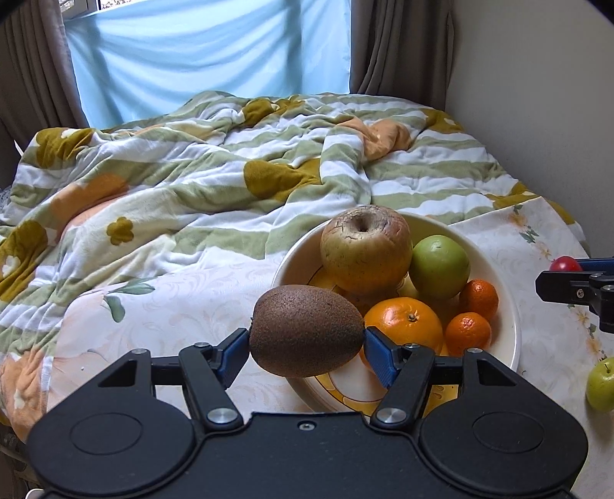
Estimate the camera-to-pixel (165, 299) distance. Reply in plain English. Close to 235 millimetres.
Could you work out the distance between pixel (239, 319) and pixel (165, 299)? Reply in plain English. About 75 millimetres apart.
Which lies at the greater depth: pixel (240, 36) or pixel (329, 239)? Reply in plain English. Pixel (240, 36) is the more distant one.
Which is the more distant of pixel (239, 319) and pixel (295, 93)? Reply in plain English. I think pixel (295, 93).
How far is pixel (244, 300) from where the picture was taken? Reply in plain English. Depth: 233 millimetres.
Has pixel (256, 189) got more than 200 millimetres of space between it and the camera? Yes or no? yes
